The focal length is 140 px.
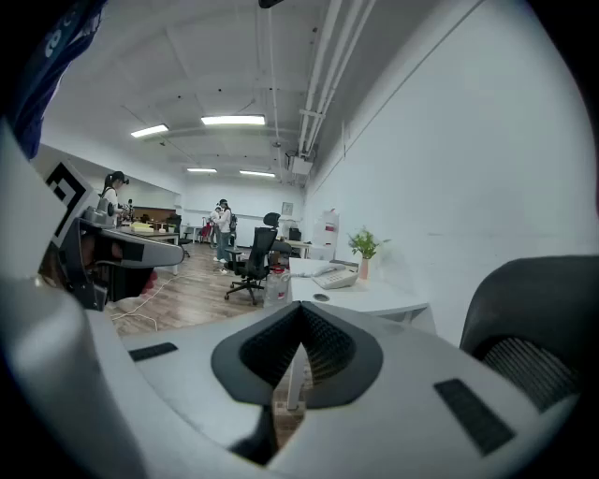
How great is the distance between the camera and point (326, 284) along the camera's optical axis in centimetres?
62.7

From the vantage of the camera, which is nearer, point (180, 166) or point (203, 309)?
point (203, 309)

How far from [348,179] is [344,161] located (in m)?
0.364

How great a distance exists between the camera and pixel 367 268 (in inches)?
32.55

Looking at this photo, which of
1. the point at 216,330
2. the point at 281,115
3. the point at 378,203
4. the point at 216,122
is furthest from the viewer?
the point at 281,115

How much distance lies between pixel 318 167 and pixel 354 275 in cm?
333.7

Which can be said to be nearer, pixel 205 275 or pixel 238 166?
pixel 205 275

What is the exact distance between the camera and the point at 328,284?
62.9 centimetres

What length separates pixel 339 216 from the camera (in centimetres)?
180.9

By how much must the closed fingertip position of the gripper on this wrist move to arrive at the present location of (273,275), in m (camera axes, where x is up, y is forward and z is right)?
(-0.481, 1.690, -0.321)

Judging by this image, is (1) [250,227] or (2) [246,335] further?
(1) [250,227]

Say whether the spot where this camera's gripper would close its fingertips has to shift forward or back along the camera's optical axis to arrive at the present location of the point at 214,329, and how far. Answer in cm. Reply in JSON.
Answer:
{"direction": "back", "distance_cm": 4.6}

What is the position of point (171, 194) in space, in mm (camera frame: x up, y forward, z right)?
(1814, 4875, -5631)

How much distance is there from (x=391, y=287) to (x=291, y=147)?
401.0cm

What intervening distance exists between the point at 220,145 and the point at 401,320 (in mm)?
5305

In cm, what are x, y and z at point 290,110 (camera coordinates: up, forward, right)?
(254.9, 234.0, -16.6)

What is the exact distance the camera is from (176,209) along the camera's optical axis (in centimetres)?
509.6

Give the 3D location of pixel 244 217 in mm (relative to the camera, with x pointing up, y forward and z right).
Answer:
(691, 5352, -2134)

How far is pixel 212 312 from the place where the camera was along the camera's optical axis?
1.388m

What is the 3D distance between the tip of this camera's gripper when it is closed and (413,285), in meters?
0.765

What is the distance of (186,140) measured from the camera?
10.362 feet

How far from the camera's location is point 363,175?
121.0 cm

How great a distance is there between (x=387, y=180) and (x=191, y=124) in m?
4.513

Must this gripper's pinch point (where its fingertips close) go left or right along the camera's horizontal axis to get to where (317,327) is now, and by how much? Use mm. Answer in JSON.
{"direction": "right", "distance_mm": 19}

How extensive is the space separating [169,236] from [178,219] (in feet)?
6.197

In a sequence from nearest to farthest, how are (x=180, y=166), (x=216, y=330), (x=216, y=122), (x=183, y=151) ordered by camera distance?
(x=216, y=330) → (x=216, y=122) → (x=183, y=151) → (x=180, y=166)

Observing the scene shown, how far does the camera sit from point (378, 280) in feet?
2.661
